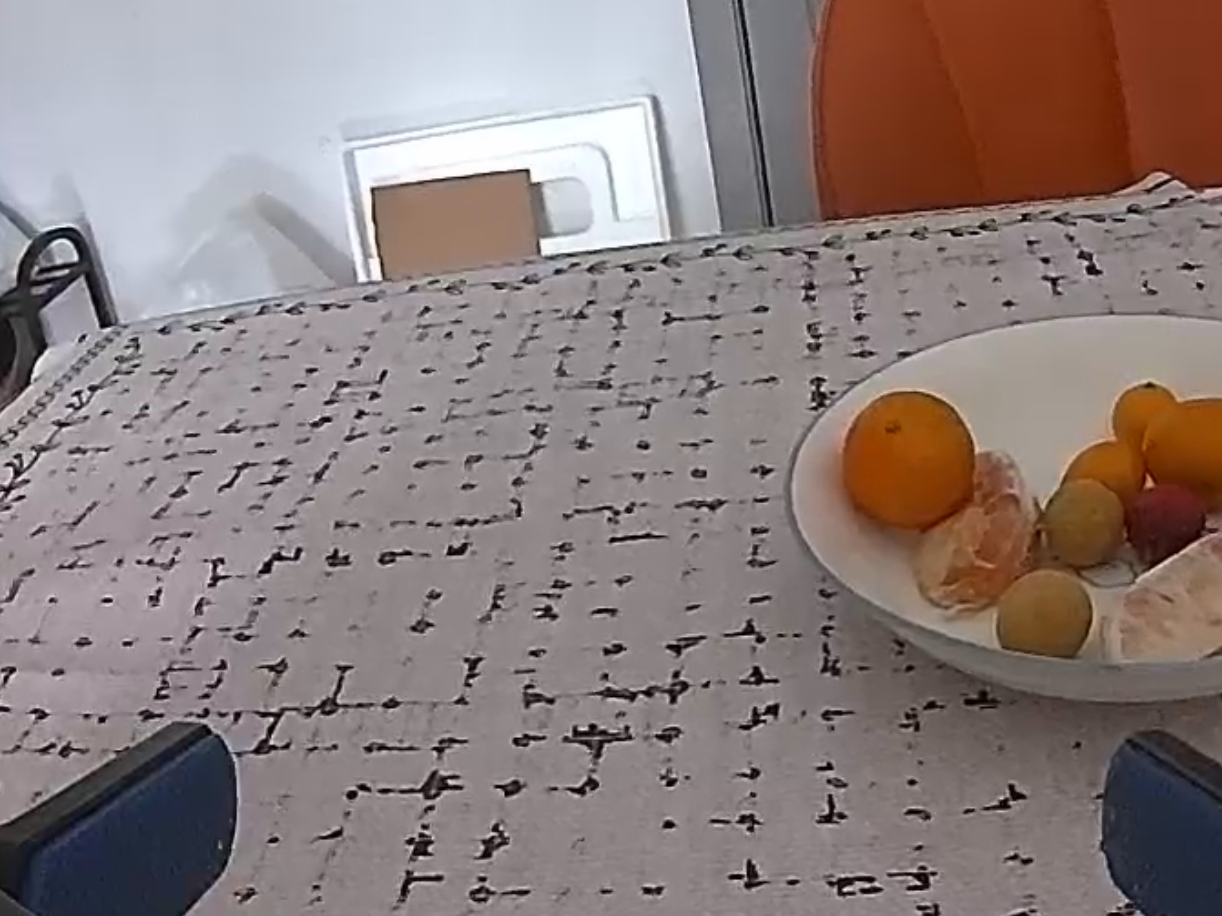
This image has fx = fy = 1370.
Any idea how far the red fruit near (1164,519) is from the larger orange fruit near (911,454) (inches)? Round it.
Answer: Just about 3 in.
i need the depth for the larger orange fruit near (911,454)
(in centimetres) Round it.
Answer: The depth is 41 cm.
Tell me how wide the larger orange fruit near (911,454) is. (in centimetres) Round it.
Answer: About 4 cm.
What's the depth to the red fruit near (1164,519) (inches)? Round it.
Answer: Looks like 15 in.
